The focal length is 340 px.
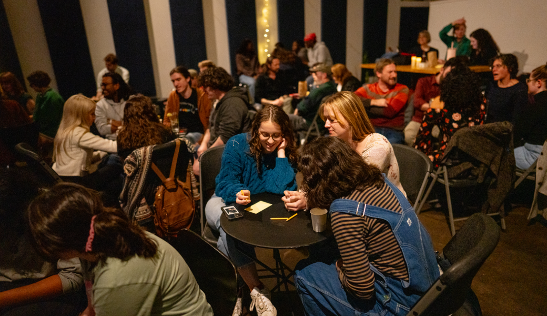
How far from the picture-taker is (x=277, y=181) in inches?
82.4

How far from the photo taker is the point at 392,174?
2.06 metres

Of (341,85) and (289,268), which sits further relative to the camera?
(341,85)

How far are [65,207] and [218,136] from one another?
2.09 meters

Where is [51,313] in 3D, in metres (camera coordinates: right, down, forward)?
(-0.96, 0.67, 1.45)

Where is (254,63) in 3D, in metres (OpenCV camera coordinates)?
(-0.39, -1.94, 6.88)

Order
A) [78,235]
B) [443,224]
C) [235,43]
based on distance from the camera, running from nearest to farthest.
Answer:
[78,235] < [443,224] < [235,43]

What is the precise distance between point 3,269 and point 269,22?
7.80 metres

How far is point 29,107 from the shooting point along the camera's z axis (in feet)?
12.6

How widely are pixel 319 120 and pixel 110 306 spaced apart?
11.8 feet

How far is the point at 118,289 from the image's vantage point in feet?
3.52

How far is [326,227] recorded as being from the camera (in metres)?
1.68

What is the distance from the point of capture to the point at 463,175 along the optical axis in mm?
2779

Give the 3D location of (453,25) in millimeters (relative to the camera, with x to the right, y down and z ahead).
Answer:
(3190, -2342, 5941)

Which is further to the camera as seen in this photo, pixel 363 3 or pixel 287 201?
pixel 363 3

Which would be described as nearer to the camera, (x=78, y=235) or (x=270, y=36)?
(x=78, y=235)

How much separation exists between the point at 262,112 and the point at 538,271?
228cm

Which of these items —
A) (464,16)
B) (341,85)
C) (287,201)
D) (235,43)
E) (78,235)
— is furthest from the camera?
(235,43)

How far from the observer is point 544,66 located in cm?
307

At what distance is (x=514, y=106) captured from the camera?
3.42 meters

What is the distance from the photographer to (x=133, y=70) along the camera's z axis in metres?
6.70

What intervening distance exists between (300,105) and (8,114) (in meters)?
3.10

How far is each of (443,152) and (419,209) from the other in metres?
0.54
